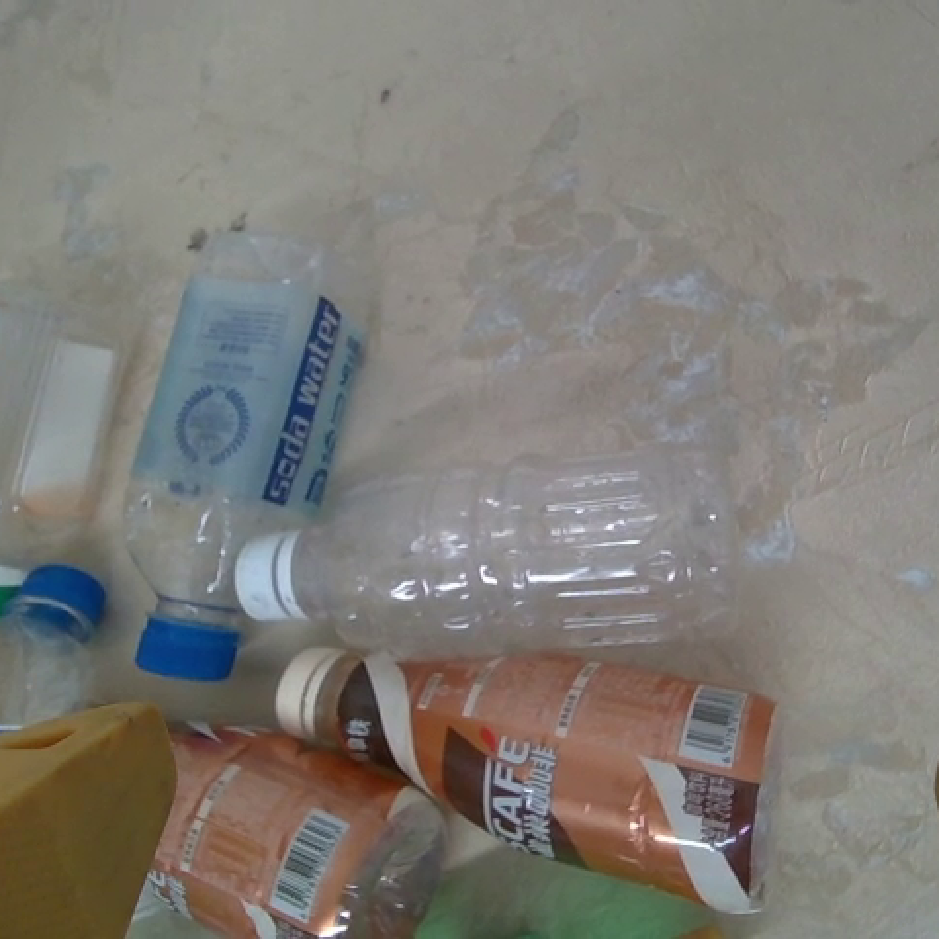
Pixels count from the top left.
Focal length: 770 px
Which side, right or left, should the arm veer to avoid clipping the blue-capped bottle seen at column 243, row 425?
Right
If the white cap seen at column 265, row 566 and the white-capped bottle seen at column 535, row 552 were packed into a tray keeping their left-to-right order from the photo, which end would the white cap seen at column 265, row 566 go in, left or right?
Left
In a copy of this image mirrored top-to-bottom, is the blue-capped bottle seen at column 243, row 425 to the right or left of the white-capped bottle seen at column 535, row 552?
Left
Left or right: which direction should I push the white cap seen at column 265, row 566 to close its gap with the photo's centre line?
Right
